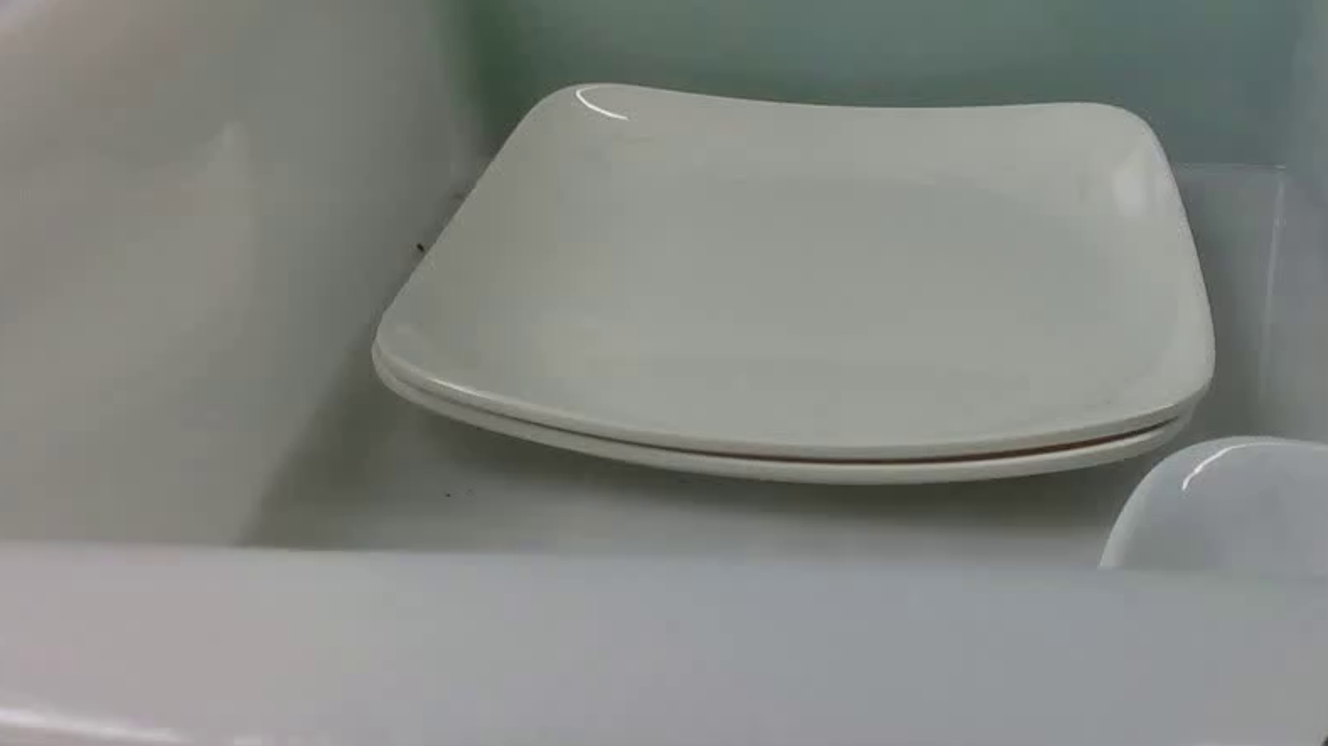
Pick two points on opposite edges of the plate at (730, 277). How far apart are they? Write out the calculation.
Real size: about 23.3 cm
Opposite edges: (423, 261), (1203, 292)
Size in the image = sqrt((1203 - 423)^2 + (292 - 261)^2) = 781 px
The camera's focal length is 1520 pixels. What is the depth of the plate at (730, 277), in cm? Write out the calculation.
Distance from the camera = focal length * real size / size in the image = 1520 * 23.3 / 781 = 45.3 cm
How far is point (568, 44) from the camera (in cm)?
60.7
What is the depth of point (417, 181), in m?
0.528
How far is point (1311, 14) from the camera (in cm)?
57.8
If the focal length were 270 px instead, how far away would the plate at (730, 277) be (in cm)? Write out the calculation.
Distance from the camera = focal length * real size / size in the image = 270 * 23.3 / 781 = 8.1 cm
